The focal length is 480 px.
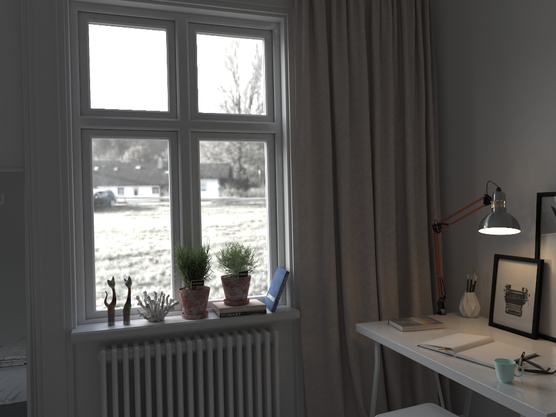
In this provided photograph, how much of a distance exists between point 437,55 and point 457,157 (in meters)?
0.62

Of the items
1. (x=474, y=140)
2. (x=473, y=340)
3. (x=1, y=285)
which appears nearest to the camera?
(x=473, y=340)

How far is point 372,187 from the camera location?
103 inches

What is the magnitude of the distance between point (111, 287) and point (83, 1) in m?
1.35

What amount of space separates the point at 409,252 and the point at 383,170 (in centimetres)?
46

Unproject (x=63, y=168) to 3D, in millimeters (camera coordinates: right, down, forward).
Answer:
(-966, -172, 2167)

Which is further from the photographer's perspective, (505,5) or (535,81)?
(505,5)

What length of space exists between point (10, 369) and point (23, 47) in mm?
1389

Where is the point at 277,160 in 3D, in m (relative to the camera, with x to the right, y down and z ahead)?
(0.00, -0.25, 2.59)

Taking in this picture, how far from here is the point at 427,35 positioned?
2.69 metres

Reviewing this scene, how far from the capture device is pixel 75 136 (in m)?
2.27

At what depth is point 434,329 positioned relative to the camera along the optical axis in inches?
86.5

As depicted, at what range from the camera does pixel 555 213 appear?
1.99m

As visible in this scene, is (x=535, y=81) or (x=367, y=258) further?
(x=367, y=258)

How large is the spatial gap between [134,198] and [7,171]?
56cm

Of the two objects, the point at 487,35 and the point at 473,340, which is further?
the point at 487,35

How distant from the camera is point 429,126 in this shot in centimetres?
267

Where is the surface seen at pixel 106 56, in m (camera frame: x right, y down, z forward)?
(-0.84, -0.74, 2.36)

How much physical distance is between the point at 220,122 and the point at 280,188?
473 millimetres

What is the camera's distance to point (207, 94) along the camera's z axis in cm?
252

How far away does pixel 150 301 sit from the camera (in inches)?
89.3

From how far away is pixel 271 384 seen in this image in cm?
245

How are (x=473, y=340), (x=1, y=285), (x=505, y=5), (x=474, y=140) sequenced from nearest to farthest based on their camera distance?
(x=473, y=340), (x=1, y=285), (x=505, y=5), (x=474, y=140)
